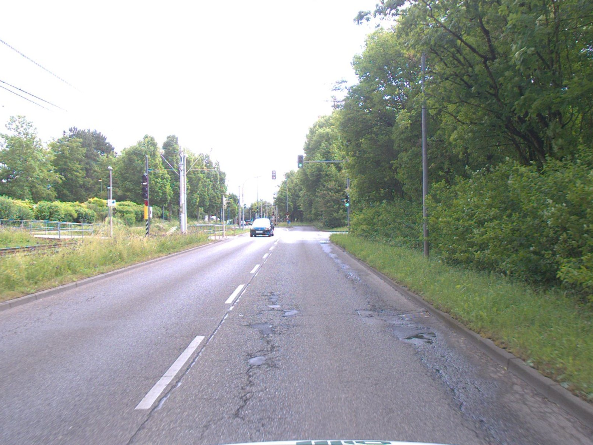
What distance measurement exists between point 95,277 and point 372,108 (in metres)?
16.4

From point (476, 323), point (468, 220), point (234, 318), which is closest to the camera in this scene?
point (476, 323)

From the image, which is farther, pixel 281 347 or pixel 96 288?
pixel 96 288

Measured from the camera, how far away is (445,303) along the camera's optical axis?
950cm

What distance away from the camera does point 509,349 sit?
21.5ft

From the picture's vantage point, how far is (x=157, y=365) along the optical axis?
6353mm

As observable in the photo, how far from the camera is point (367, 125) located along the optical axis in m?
29.8

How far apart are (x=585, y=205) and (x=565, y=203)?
266 mm

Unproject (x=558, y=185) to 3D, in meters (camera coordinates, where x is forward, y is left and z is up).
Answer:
(9.09, -4.02, 0.54)

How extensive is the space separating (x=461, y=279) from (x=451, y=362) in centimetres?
528

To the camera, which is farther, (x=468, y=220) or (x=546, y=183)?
(x=468, y=220)

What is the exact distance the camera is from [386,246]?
21823 millimetres

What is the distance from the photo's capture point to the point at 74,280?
13562 millimetres

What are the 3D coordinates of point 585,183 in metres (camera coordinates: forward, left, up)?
(8.23, -4.02, 0.52)

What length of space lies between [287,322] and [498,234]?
14.2ft

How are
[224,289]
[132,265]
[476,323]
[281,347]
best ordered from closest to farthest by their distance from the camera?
[281,347], [476,323], [224,289], [132,265]

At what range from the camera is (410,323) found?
904 centimetres

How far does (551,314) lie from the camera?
733 centimetres

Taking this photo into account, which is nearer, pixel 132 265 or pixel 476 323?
pixel 476 323

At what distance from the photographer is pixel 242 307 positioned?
10562 mm

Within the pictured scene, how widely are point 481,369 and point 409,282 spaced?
252 inches

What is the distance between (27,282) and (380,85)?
17.8 meters

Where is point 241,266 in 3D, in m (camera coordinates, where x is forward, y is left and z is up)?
(19.35, 1.78, -1.36)
